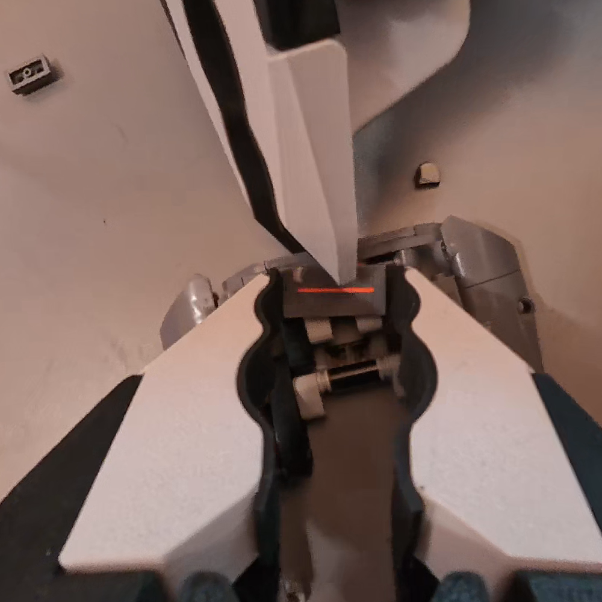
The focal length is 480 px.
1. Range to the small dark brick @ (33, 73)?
19 cm.
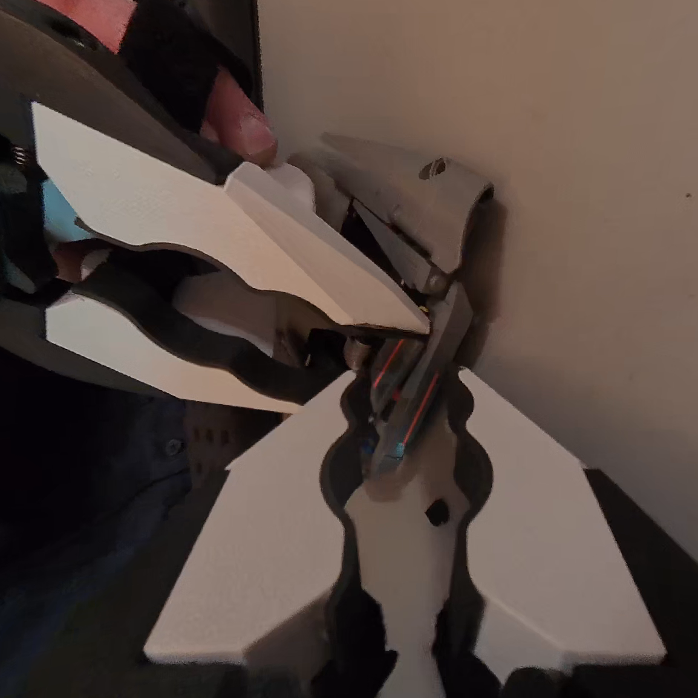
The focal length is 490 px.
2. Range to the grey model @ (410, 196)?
16 cm.
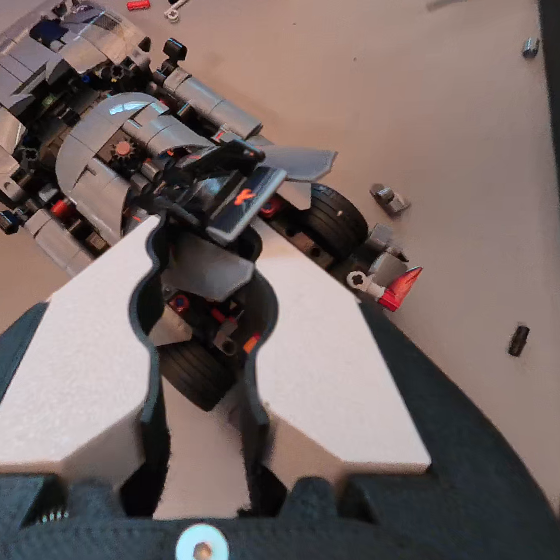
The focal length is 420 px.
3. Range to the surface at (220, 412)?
23 cm.
